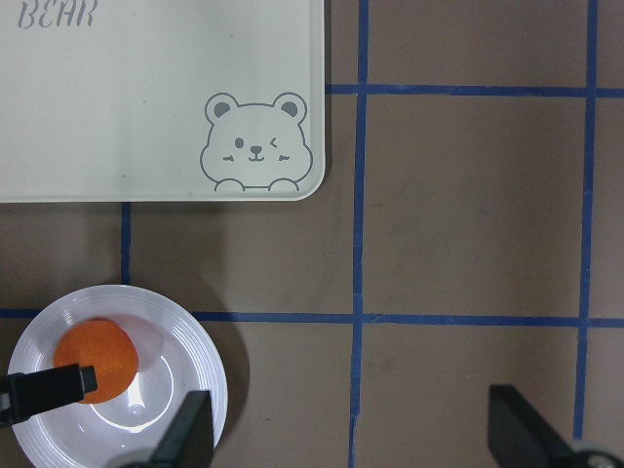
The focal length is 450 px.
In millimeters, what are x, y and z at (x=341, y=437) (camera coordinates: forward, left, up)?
(483, -29, -217)

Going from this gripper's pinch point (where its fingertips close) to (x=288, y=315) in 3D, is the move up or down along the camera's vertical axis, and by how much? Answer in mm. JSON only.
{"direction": "down", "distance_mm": 28}

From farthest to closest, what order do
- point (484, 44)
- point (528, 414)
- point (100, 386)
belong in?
point (484, 44) > point (100, 386) > point (528, 414)

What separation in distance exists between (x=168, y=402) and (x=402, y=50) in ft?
1.444

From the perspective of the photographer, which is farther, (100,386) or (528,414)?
(100,386)

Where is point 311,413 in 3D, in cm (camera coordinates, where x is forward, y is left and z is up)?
(48.2, 0.3, -19.1)

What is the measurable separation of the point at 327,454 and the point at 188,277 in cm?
24.0

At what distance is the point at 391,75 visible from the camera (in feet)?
1.526

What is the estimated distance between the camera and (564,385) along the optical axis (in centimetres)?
47.9

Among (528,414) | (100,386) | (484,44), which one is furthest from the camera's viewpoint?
(484,44)

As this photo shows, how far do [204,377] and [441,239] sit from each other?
0.914 ft

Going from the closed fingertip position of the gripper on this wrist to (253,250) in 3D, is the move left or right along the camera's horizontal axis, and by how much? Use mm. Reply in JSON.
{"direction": "left", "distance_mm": 75}

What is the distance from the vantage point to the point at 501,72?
46.4 cm

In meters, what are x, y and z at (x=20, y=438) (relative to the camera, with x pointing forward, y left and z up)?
(0.451, 0.294, -0.205)

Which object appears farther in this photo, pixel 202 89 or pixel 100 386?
pixel 202 89

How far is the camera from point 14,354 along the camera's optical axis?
44.7 centimetres

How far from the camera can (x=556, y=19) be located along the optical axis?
18.15 inches

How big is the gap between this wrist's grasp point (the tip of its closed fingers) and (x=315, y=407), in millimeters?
346

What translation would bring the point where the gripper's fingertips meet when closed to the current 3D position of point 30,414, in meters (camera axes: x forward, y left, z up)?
(0.138, 0.199, -0.062)

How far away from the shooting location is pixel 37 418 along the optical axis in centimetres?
45.6

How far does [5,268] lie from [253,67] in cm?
33.7

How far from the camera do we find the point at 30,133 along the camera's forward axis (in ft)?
1.538

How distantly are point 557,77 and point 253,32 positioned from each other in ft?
1.030

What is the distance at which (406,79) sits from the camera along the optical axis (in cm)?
46.5

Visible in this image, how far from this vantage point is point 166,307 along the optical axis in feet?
1.465

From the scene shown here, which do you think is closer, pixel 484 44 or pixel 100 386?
pixel 100 386

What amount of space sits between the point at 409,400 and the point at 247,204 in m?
0.268
